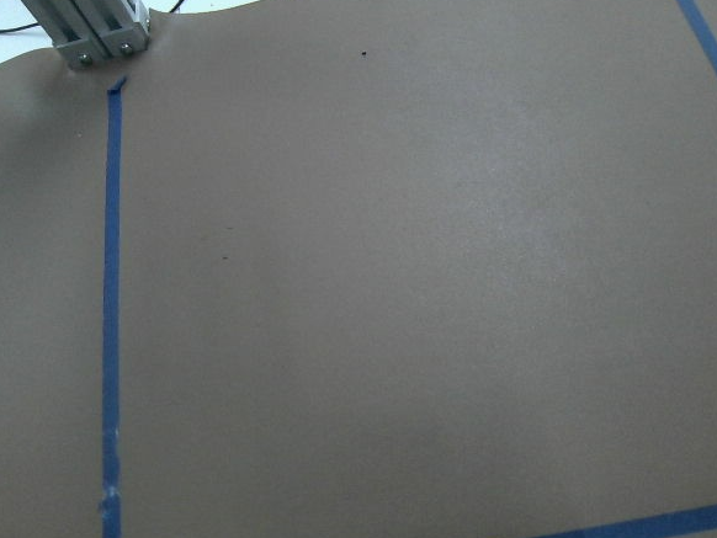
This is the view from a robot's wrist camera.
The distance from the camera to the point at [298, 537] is 27.8 centimeters.
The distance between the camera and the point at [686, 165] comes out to 33.3 centimeters.
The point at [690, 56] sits 36.4 centimeters from the camera.
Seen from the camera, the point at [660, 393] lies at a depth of 28.3 centimeters.
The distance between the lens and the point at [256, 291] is 33.9 centimeters.
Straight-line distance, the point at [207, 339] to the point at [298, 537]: 12.0 centimeters.
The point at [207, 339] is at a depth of 33.0 centimeters.
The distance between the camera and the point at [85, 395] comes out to 32.6 centimeters.
